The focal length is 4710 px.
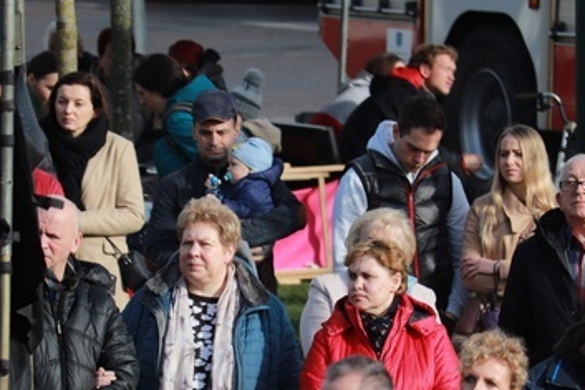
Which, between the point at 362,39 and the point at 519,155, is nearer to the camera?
the point at 519,155

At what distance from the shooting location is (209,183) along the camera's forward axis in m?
22.3

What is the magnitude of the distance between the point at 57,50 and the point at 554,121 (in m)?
6.46

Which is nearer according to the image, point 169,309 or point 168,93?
point 169,309

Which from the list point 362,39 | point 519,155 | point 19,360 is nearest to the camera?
point 19,360

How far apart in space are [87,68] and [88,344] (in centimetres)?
1265

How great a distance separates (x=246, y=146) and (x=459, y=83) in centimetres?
1548

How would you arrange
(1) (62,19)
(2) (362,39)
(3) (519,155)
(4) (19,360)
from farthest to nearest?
(2) (362,39) > (1) (62,19) > (3) (519,155) > (4) (19,360)

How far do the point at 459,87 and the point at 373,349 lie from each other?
2012 centimetres

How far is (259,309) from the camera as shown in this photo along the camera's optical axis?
18.4 meters

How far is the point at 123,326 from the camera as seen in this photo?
60.4 ft

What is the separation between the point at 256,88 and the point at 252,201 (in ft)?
25.9

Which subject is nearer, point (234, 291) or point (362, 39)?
point (234, 291)

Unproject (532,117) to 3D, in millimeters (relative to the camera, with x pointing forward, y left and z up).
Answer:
(36411, -1857, 602)

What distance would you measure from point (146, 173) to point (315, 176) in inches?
41.8

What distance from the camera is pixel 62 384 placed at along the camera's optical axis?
59.4 ft

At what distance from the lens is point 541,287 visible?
19837mm

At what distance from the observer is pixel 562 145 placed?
32.0 m

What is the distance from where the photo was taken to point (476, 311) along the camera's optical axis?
21458mm

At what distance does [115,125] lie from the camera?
2992 centimetres

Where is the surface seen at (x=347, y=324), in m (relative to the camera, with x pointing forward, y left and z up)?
(18.03, -0.21, -0.50)

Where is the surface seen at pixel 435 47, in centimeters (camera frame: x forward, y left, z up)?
(3053, -92, 96)

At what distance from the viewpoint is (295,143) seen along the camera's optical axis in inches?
1223
